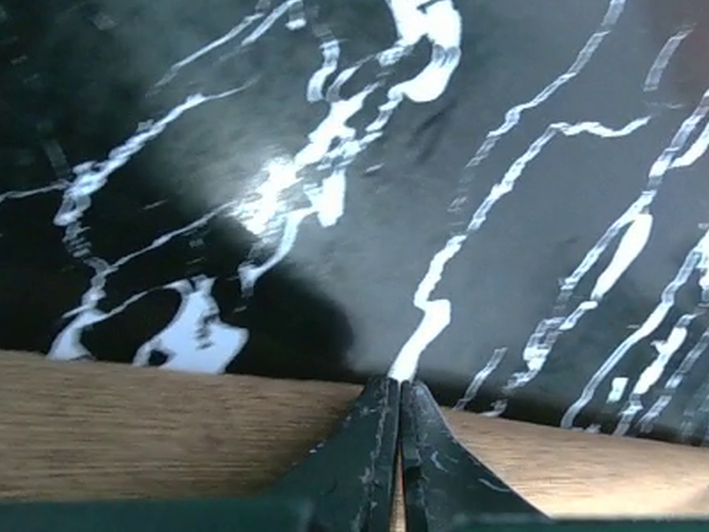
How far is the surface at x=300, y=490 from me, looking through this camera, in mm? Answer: about 85 millimetres
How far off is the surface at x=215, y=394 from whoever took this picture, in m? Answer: about 0.127 metres
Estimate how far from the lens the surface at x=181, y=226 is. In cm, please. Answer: about 11.5 centimetres
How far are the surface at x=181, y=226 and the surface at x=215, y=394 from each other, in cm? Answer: about 3.2 centimetres
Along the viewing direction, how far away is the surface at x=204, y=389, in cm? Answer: about 12.6 centimetres
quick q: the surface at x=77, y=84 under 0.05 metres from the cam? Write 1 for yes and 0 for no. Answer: 0
